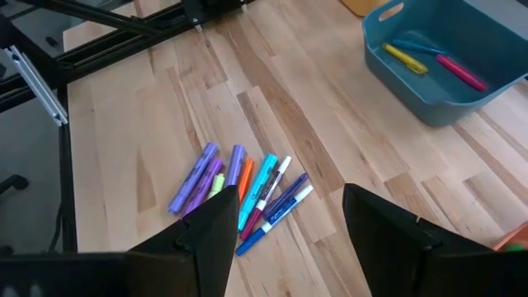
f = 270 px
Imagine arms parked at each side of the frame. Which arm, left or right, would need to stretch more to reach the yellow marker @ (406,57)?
left

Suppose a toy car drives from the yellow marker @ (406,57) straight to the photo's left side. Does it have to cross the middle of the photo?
yes

